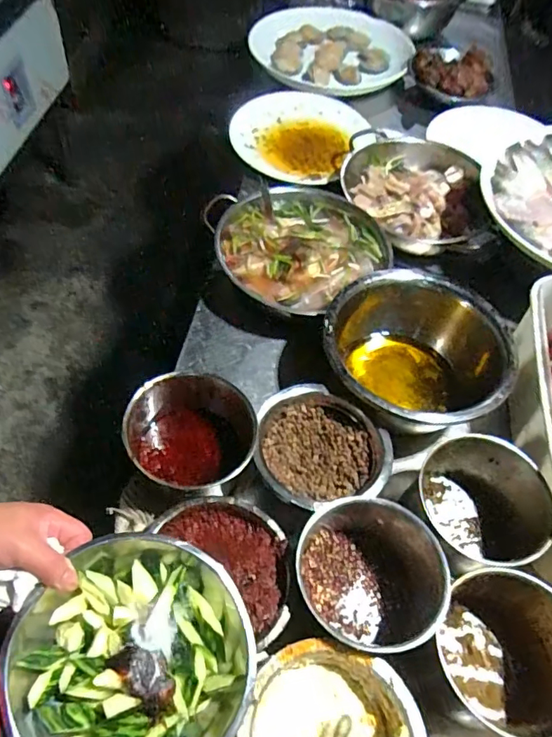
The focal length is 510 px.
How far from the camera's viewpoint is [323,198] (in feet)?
3.007

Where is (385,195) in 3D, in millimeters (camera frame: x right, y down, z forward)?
(194, -307, 979)

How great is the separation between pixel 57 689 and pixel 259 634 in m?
0.197

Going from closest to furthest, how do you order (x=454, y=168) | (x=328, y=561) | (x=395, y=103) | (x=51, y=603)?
(x=51, y=603)
(x=328, y=561)
(x=454, y=168)
(x=395, y=103)

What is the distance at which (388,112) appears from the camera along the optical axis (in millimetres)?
1255

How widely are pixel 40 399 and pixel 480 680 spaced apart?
4.493ft

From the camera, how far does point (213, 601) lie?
17.73 inches

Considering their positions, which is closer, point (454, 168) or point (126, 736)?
point (126, 736)

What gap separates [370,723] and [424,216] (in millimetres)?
793

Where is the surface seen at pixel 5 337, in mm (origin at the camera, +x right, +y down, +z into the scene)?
(-886, -93, 1600)

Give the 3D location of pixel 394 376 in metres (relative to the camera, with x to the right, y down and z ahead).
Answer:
(0.176, 0.017, 0.788)

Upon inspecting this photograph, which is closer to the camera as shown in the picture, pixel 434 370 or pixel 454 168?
pixel 434 370

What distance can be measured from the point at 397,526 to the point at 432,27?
1.389m

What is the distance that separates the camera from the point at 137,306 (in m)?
1.714

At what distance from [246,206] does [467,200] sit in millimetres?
389

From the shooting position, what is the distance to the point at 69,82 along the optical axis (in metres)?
1.832

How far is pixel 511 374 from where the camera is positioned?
2.213 ft

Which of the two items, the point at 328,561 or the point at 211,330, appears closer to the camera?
the point at 328,561

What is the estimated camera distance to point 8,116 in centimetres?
167.7

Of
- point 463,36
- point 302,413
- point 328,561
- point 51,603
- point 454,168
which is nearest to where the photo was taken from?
point 51,603

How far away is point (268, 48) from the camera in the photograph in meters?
1.362

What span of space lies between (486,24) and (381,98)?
705 mm

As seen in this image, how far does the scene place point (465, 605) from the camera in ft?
1.935
